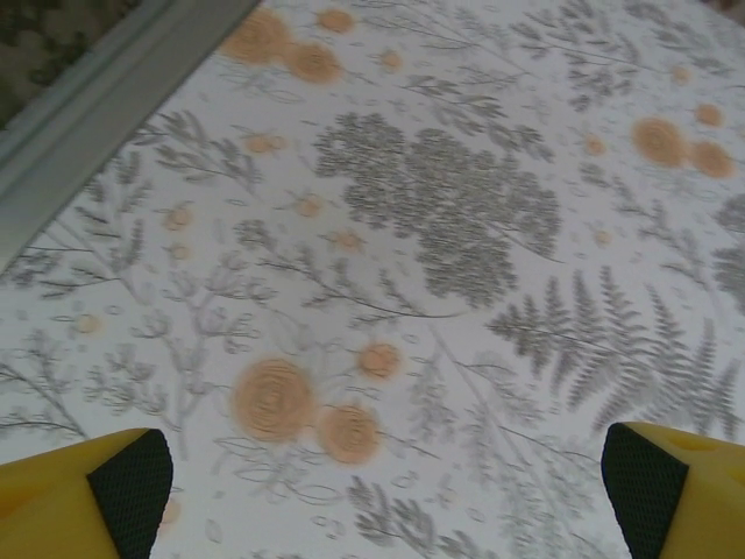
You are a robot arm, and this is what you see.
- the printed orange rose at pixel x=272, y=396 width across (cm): 4
